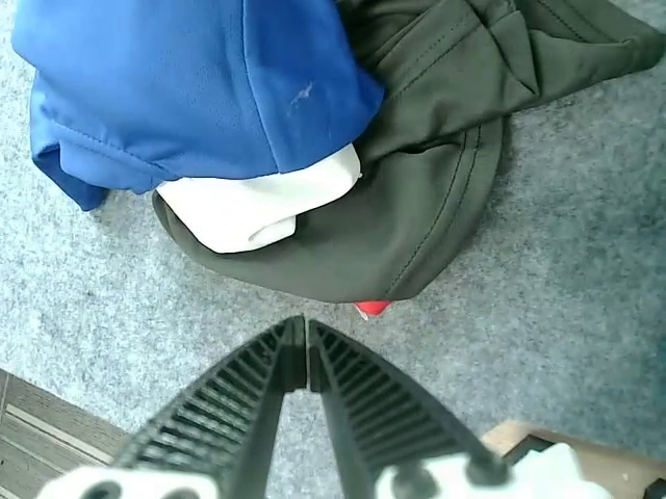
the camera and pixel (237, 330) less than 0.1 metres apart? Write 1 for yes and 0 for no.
0
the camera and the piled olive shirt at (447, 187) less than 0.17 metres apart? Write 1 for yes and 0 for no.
0
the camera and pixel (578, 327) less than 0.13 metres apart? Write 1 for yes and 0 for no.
0
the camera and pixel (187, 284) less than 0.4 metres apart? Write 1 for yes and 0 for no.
1
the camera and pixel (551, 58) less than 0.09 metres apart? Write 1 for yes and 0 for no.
0
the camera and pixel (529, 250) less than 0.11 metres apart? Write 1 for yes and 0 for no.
0
